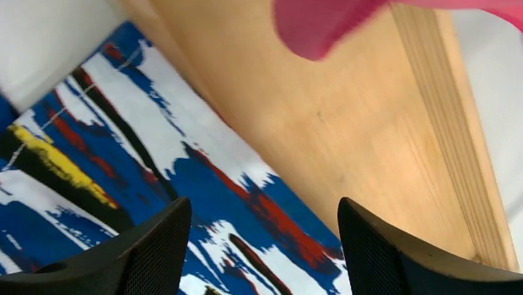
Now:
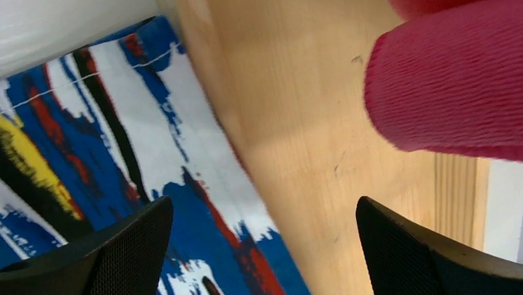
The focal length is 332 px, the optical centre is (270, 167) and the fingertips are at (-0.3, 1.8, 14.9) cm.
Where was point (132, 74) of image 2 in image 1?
[120, 76]
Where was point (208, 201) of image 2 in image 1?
[211, 164]
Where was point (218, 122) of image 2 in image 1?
[198, 94]
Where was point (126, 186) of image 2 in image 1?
[144, 172]
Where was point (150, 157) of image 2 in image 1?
[155, 141]
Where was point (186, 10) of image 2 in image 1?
[135, 12]
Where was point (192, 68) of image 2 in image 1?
[163, 55]
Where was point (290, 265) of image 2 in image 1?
[299, 204]
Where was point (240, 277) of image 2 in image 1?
[258, 224]
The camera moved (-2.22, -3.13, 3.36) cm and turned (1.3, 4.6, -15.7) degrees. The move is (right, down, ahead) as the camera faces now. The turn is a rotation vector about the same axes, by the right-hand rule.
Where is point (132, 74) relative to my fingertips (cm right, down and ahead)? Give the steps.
Same point in image 1: (120, 76)
Lens distortion: small
Corrected for the turn = (120, 76) rotated by (-1.3, -4.6, 15.7) degrees = (119, 39)
Shift in y = 39 - 74 = -35 px
Pixels from centre = 39 - 167 = -128 px
Depth = (focal length * move down - pixels from centre * move ahead) / shift = (332 * (-3.13) - (-128) * 3.36) / (-35) = (-1039.16 - (-430.08)) / (-35) = -609.08 / (-35) = 17.4 cm
Right of the camera = (x - centre x) * depth / focal length = (132 - 270) * 17.4 / 332 = -7.2 cm
Down from the camera = (y - centre y) * depth / focal length = (74 - 167) * 17.4 / 332 = -4.9 cm
From the fingertips = (right, down, depth) - fingertips = (-7.2, -4.9, 17.4) - (-0.3, 1.8, 14.9) = (-6.9, -6.7, 2.5) cm
Between the fingers? no
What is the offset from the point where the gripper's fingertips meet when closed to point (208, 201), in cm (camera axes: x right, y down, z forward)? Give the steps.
Same point in image 1: (211, 164)
Lens distortion: small
Corrected for the turn = (211, 164) rotated by (-1.3, -4.6, 15.7) degrees = (185, 152)
Shift in y = 152 - 201 = -49 px
Pixels from centre = 152 - 167 = -15 px
Depth = (focal length * move down - pixels from centre * move ahead) / shift = (332 * (-3.13) - (-15) * 3.36) / (-49) = (-1039.16 - (-50.4)) / (-49) = -988.76 / (-49) = 20.2 cm
Right of the camera = (x - centre x) * depth / focal length = (208 - 270) * 20.2 / 332 = -3.8 cm
Down from the camera = (y - centre y) * depth / focal length = (201 - 167) * 20.2 / 332 = 2.1 cm
From the fingertips = (right, down, depth) - fingertips = (-3.8, 2.1, 20.2) - (-0.3, 1.8, 14.9) = (-3.5, 0.3, 5.3) cm
Between the fingers? no
